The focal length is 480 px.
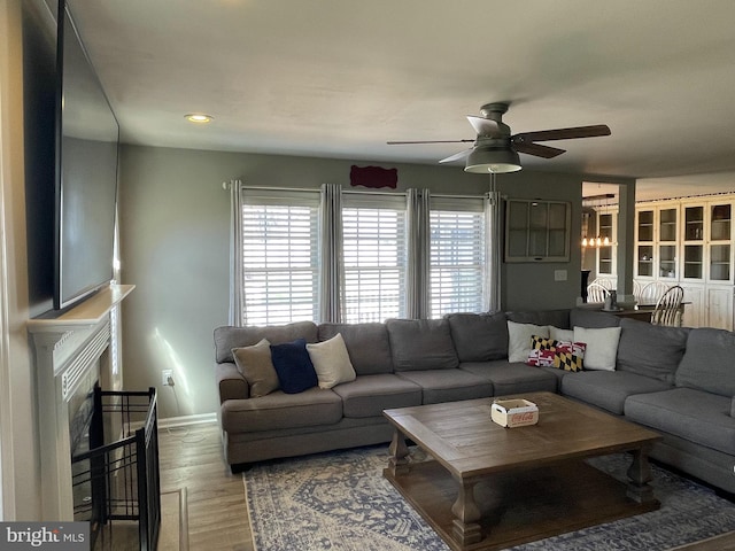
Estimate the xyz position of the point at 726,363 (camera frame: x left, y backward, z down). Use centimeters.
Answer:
(-263, -352, 64)

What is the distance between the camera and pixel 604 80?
2504 mm

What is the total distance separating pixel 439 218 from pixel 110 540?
12.5 ft

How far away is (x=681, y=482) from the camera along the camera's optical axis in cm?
309

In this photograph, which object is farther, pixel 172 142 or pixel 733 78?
pixel 172 142

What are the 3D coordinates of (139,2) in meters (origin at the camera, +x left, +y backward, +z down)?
(0.82, -1.72, -0.98)

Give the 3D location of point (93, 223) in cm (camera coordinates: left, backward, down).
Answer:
(118, -206, -22)

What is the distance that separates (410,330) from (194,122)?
8.05 feet

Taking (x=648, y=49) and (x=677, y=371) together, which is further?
(x=677, y=371)

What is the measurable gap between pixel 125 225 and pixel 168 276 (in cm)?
53

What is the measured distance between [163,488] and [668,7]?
11.9 ft

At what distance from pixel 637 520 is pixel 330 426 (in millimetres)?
1954

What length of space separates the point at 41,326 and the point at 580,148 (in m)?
4.12

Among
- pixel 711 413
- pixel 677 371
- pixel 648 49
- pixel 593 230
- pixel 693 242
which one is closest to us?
pixel 648 49

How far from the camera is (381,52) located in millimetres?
2141

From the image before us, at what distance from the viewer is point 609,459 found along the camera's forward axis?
3.46m

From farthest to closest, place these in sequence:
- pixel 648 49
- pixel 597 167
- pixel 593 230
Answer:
pixel 593 230, pixel 597 167, pixel 648 49

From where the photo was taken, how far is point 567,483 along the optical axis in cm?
298

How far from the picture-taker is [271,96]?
2.76m

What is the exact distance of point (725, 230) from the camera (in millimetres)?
7332

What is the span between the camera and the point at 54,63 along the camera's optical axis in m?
1.87

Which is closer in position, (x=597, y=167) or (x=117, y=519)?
(x=117, y=519)

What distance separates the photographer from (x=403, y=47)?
6.86 ft
